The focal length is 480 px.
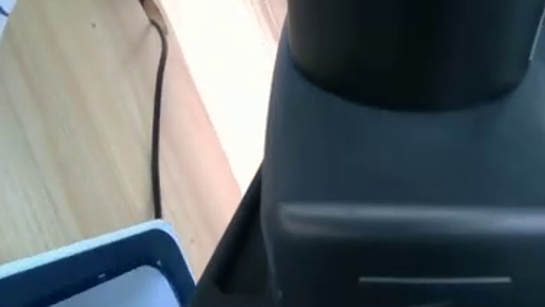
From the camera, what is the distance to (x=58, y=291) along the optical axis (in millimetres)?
139

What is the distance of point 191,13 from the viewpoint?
53.3 centimetres

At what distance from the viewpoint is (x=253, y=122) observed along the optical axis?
530 mm

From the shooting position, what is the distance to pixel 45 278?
13.6cm

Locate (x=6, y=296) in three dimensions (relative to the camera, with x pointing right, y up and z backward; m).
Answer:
(-0.064, -0.035, -0.124)

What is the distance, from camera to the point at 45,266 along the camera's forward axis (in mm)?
138

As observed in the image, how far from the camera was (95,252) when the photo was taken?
158mm

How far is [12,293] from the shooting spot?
126 mm

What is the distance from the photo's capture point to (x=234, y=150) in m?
0.53

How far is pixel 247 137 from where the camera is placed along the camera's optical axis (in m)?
0.53
